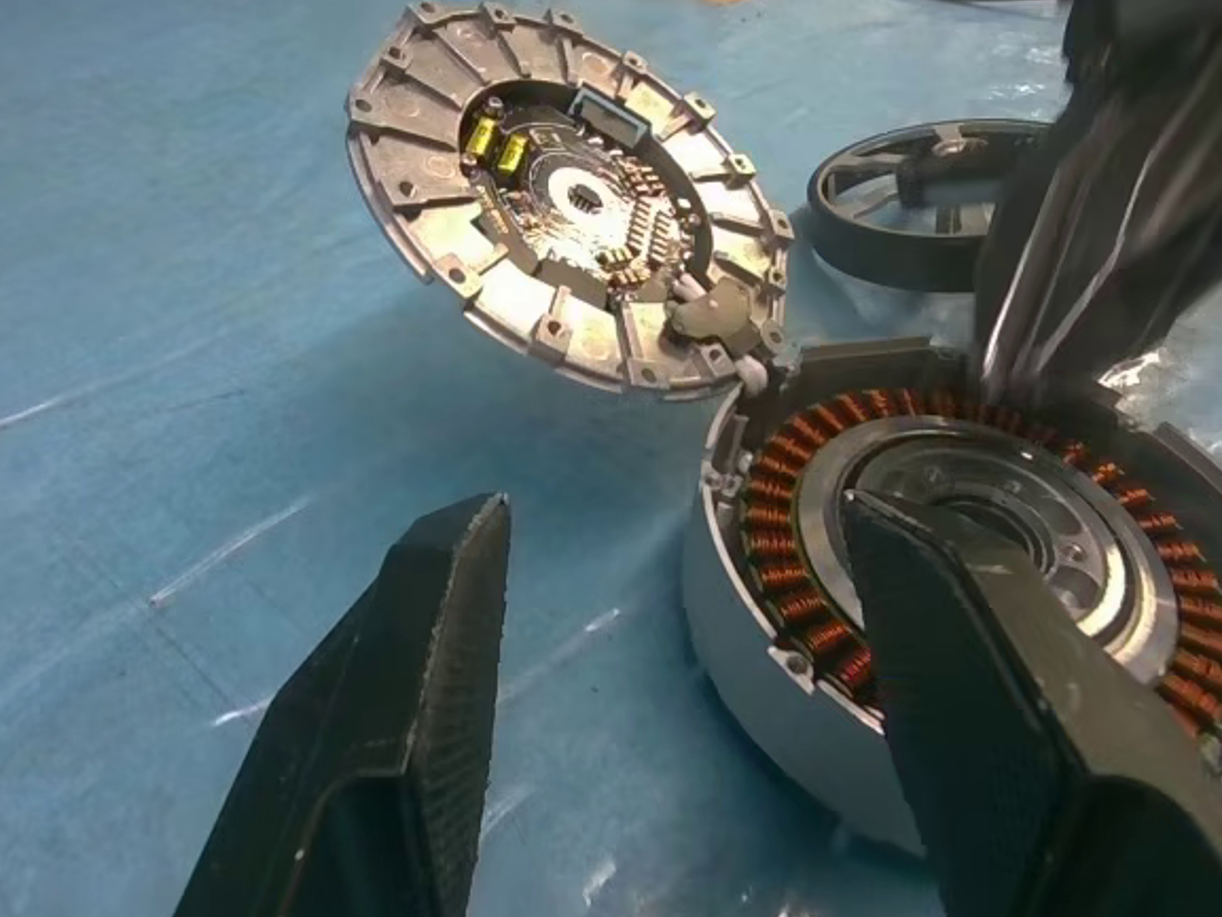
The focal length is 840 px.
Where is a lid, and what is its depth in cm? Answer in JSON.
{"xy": [543, 178], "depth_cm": 15.9}
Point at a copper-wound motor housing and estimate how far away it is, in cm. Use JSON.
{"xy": [1129, 522], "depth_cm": 13.9}
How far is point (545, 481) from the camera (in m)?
0.173
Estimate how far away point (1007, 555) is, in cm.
7.9
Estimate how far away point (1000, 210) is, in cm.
14.1
